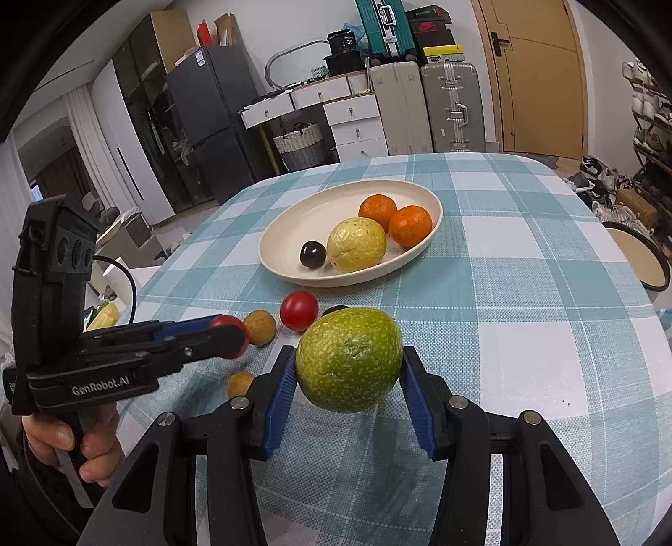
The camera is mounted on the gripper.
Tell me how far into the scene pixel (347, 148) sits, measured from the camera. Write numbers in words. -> sixty-one inches
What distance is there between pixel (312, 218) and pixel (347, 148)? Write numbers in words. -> fifty-nine inches
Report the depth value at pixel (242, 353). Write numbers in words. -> six inches
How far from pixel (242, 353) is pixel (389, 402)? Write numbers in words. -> four inches
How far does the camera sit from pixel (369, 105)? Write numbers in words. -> fifty-one inches
